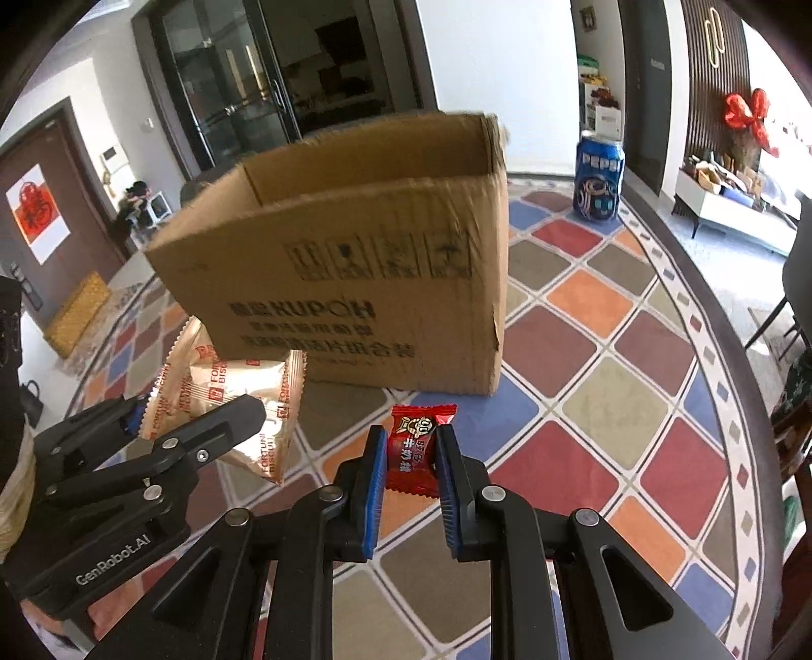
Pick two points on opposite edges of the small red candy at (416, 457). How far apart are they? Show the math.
Actual span ≈ 3.4 cm
Endpoints: (411, 495), (424, 406)
Apparent span = √((424 - 411)² + (495 - 406)²) = 90 px
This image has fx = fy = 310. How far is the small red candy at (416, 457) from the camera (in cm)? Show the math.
Depth = focal length × actual span / apparent span = 310 × 3.4 / 90 = 11.7 cm
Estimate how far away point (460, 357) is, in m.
0.173
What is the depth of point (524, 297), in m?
0.260
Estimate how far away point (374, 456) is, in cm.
9.1
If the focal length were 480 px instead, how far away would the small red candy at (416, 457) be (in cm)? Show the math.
Depth = focal length × actual span / apparent span = 480 × 3.4 / 90 = 18.1 cm
